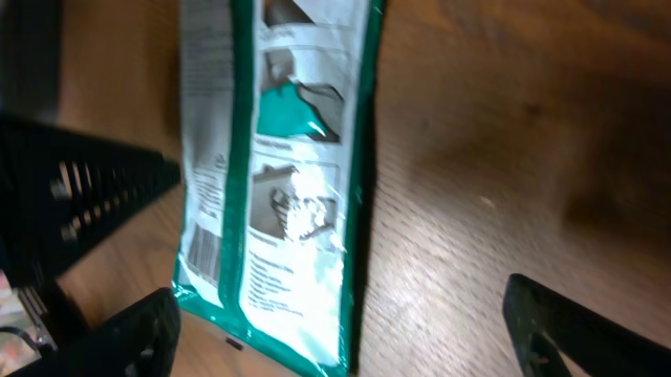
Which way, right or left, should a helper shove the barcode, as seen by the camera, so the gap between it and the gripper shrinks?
Right
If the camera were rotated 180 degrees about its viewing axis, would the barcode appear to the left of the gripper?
No
